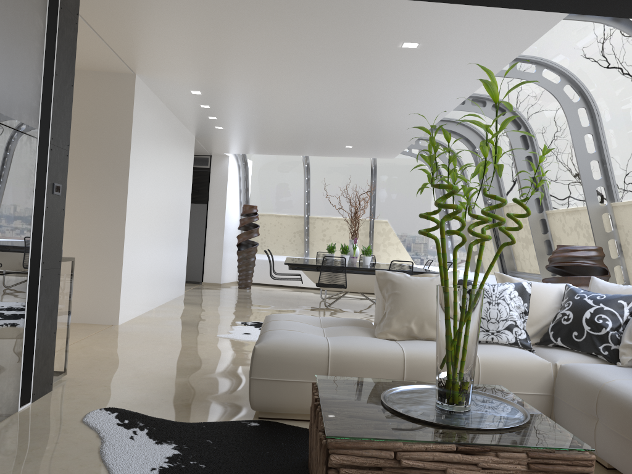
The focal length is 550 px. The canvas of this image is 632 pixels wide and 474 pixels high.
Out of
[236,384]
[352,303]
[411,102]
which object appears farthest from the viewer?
[352,303]

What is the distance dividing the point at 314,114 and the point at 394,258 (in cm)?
587

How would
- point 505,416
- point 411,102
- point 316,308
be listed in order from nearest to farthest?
1. point 505,416
2. point 411,102
3. point 316,308

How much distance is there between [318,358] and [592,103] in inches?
180

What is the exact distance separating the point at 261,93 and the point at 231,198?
585 cm

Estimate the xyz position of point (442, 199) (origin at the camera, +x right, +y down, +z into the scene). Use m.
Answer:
(0.55, -0.16, 2.36)

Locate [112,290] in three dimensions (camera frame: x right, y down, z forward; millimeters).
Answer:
(-2340, 613, 6280)

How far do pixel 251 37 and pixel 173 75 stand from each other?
170 cm

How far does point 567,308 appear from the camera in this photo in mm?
3683

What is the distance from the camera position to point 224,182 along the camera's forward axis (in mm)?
12186

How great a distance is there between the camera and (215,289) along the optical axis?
11251mm

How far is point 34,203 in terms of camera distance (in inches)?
127

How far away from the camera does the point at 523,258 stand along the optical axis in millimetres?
8599

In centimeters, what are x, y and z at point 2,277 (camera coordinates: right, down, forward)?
(-166, 21, 290)

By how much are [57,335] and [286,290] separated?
27.8ft

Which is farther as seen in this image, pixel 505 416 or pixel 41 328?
pixel 41 328

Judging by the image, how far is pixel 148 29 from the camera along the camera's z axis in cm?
491

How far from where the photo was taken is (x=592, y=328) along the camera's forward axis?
11.4 ft

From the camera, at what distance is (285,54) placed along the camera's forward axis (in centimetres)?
533

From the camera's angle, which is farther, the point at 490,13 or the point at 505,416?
the point at 490,13

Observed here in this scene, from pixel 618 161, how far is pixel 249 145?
6.67m

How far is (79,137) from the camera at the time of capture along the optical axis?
628cm

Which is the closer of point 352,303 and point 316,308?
point 316,308
